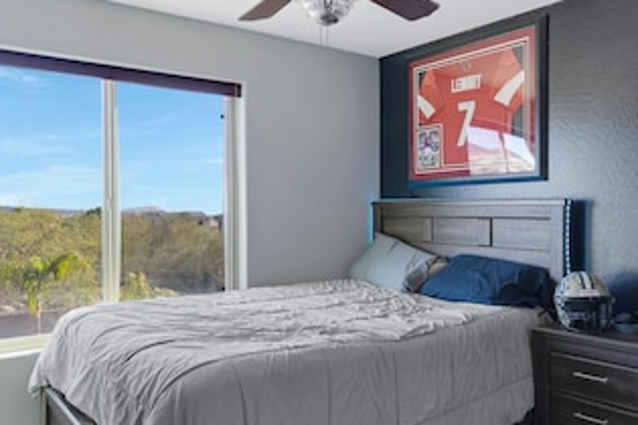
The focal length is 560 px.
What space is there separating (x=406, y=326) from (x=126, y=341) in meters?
1.17

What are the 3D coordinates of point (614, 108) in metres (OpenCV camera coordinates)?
(1.62, -0.57, 2.94)

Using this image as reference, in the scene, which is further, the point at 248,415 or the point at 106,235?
the point at 106,235

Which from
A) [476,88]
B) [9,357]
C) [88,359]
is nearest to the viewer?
[88,359]

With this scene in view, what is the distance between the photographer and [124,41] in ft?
11.4

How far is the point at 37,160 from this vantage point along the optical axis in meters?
3.35

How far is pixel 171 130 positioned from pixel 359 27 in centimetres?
143

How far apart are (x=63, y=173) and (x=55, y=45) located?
0.72m

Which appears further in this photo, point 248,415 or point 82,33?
point 82,33

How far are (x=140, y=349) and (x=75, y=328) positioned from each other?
0.73 metres

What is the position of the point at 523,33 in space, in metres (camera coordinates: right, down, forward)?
(1.28, -1.12, 3.39)

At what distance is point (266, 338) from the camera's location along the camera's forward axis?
7.61 feet

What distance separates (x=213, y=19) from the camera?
3.68 metres

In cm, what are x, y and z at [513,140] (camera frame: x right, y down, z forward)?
(125, -46, 349)

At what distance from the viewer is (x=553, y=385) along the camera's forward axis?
8.97 feet

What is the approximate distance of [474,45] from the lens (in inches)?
147

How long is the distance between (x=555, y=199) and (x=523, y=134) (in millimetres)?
477

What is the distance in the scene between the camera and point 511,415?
2699mm

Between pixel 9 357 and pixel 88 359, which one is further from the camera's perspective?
pixel 9 357

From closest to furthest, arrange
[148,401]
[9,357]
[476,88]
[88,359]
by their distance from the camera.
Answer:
[148,401] → [88,359] → [9,357] → [476,88]

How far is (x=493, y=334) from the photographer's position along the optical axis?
105 inches

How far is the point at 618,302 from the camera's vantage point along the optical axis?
2.89 meters

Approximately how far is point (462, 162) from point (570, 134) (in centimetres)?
83
